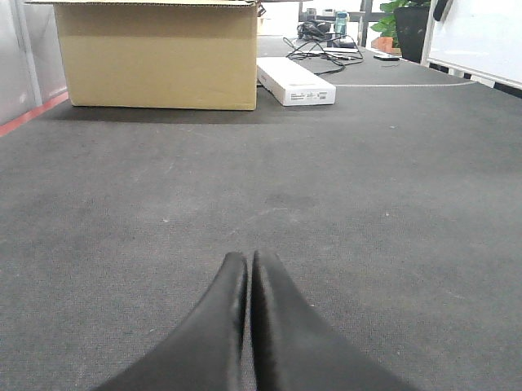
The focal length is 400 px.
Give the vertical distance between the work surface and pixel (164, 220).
0 cm
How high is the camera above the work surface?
25 cm
